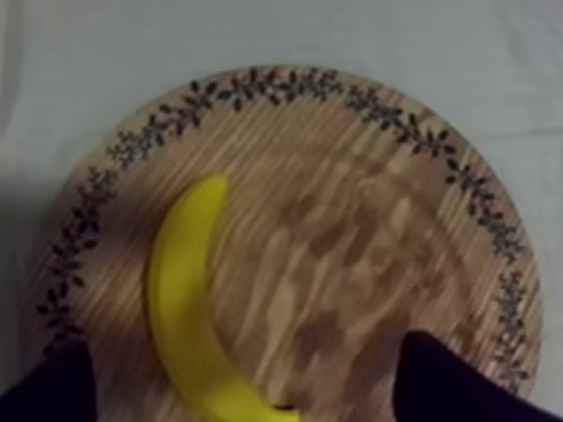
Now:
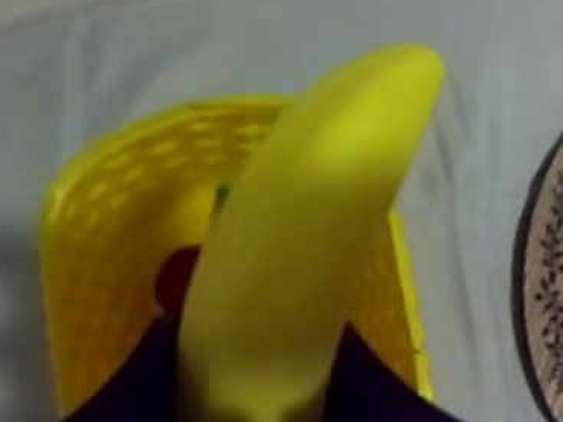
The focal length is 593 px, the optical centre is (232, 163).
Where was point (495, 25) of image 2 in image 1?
out of view
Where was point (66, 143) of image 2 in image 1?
out of view
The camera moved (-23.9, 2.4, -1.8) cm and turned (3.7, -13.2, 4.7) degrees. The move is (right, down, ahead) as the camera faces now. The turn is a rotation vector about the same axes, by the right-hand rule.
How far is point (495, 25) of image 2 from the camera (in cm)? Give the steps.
Same point in image 1: out of view, so can't triangulate
Depth ~ 44.0 cm
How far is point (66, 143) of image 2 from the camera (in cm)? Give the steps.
Same point in image 1: out of view, so can't triangulate
Depth ~ 45.7 cm
